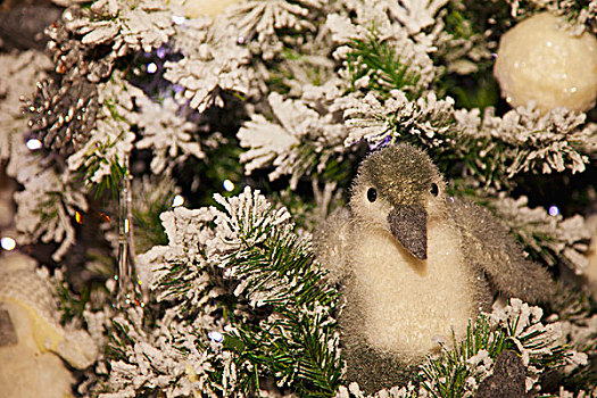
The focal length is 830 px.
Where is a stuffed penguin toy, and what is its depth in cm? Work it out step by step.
Location: (414, 265)
Endpoints: (391, 386), (428, 156)
Size in pixels = sqrt((428 - 391)**2 + (386 - 156)**2) = 233 px
Physical size ~ 15.3 cm
Distance from the camera = focal length * physical size / size in pixels = 830 * 15.3 / 233 = 54.5 cm
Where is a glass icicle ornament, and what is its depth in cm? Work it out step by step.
Location: (126, 253)
Endpoints: (127, 165), (127, 307)
Size in pixels = 307 - 165 = 142 px
Physical size ~ 10.4 cm
Distance from the camera = focal length * physical size / size in pixels = 830 * 10.4 / 142 = 60.8 cm
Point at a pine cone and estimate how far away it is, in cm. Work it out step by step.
Location: (69, 85)
Endpoints: (57, 150), (84, 10)
Size in pixels = sqrt((84 - 57)**2 + (150 - 10)**2) = 143 px
Physical size ~ 10.1 cm
Distance from the camera = focal length * physical size / size in pixels = 830 * 10.1 / 143 = 58.6 cm
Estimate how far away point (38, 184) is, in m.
0.633
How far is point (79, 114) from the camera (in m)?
0.585
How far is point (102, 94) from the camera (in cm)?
59.0
